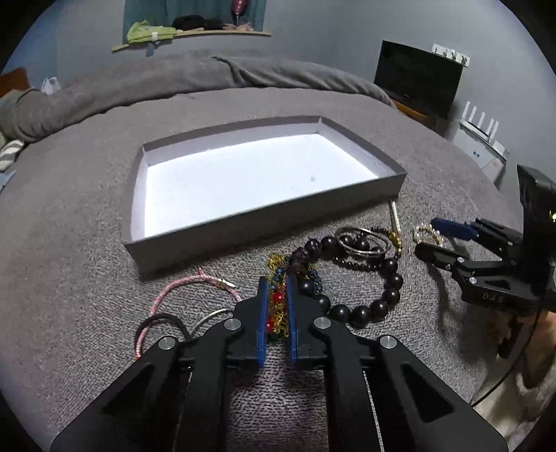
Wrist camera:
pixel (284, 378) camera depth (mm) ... 102
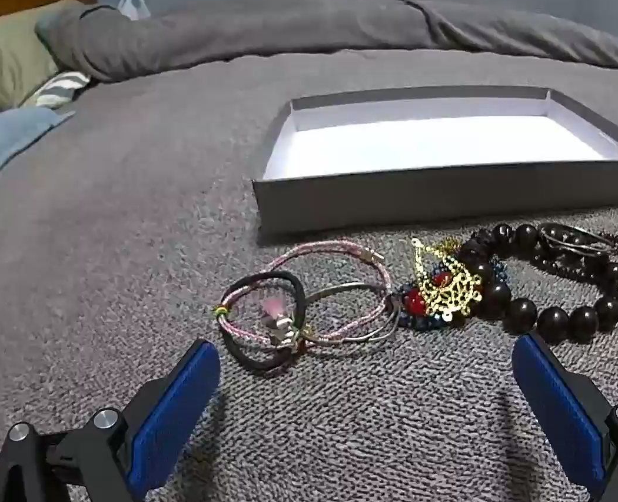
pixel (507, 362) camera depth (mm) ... 123
